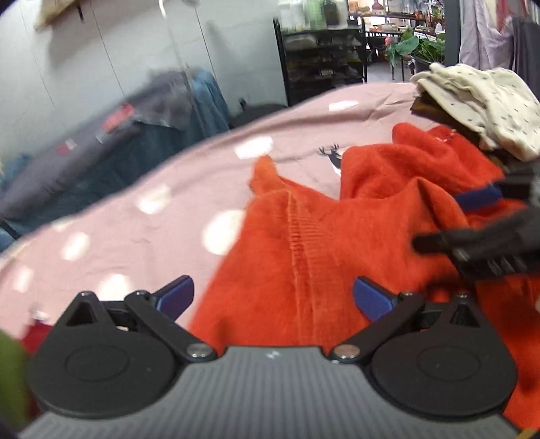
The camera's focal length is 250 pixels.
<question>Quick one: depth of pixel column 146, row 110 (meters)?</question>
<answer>0.711 m</answer>
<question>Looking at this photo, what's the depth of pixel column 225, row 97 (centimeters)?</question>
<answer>133.6 cm</answer>
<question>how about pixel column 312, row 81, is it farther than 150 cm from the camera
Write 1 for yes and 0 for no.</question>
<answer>0</answer>
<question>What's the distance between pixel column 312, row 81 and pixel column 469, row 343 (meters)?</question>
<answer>1.055 m</answer>
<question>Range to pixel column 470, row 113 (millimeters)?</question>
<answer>236 mm</answer>
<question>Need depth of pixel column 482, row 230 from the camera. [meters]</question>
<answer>0.107 m</answer>
